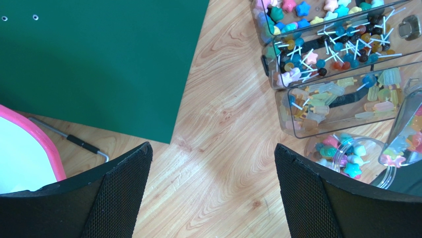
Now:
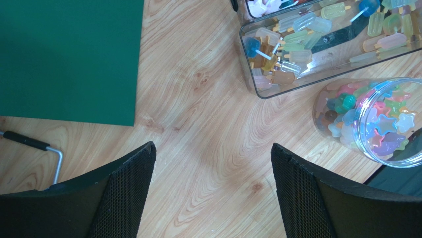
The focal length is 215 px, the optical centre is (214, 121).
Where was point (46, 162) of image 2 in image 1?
[93, 163]
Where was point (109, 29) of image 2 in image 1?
[165, 71]
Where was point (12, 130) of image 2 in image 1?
[73, 134]
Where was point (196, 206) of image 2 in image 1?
[206, 214]
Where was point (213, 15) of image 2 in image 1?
[241, 72]
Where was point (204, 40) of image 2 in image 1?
[232, 88]
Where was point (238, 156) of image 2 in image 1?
[245, 178]
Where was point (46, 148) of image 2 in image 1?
[97, 152]
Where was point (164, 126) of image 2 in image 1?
[192, 147]
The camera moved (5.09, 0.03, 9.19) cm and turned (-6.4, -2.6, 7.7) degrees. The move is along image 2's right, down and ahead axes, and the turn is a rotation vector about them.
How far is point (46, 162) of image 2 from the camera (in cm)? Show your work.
Match in image 1: (93, 163)
Lens distortion: small
Corrected for the turn = (93, 163) rotated by (6.4, 2.6, -7.7) degrees = (112, 152)
Disparity in x = 112 − 46 = 66 px
Pixels from centre = 112 − 214 = -102 px
Depth = (focal length × move right − pixels from centre × move ahead) / disparity = (215 × 5.09 − (-102) × 9.19) / 66 = (1094.35 − (-937.38)) / 66 = 2031.73 / 66 = 30.8 cm
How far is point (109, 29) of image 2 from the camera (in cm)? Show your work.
Match in image 1: (165, 71)
Lens distortion: small
Corrected for the turn = (165, 71) rotated by (6.4, 2.6, -7.7) degrees = (166, 52)
Disparity in x = 166 − 109 = 57 px
Pixels from centre = 166 − 214 = -48 px
Depth = (focal length × move right − pixels from centre × move ahead) / disparity = (215 × 5.09 − (-48) × 9.19) / 57 = (1094.35 − (-441.12)) / 57 = 1535.47 / 57 = 26.9 cm
